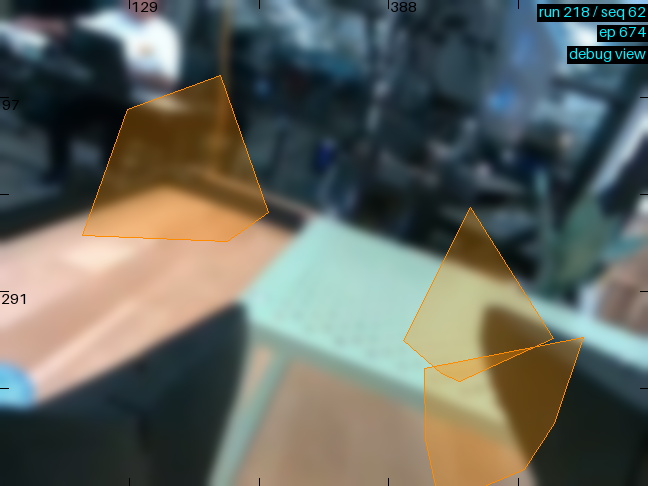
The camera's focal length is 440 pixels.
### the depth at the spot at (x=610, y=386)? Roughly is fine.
about 7 cm

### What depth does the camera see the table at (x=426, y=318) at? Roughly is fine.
about 27 cm

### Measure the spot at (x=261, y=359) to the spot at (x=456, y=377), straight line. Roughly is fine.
about 23 cm

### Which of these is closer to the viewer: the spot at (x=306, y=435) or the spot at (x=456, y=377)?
the spot at (x=456, y=377)

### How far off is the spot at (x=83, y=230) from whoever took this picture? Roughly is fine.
about 52 cm

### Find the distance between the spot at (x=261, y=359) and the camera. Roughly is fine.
about 41 cm

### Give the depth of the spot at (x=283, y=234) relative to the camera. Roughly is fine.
about 74 cm

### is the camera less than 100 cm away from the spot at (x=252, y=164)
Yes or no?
no

